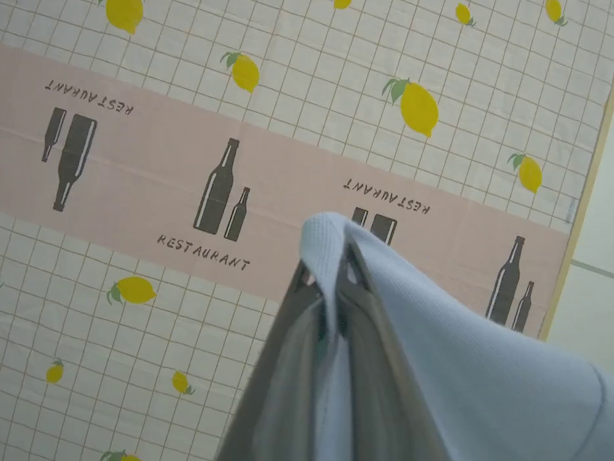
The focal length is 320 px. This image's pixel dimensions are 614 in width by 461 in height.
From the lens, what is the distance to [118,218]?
633 millimetres

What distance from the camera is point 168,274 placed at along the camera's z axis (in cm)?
63.1

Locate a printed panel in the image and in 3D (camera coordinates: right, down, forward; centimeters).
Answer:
(163, 160), at (-28.0, -13.7, 63.0)

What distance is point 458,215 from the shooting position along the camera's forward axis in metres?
0.630

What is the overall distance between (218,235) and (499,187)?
1.872ft

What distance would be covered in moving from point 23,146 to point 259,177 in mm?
478

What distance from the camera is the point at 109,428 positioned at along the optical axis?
0.632m

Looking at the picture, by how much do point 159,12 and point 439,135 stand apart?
2.012ft

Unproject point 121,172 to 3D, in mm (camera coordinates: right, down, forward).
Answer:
(-362, -114, 631)

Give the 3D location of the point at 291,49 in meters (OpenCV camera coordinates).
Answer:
(-0.031, -0.363, 0.628)

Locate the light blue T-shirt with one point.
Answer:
(492,392)

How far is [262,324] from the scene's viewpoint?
62.5cm

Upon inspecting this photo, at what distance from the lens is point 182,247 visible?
63.1 cm

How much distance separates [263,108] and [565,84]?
2.103 ft

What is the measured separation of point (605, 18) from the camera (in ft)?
2.106

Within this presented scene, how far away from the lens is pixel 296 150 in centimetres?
62.9
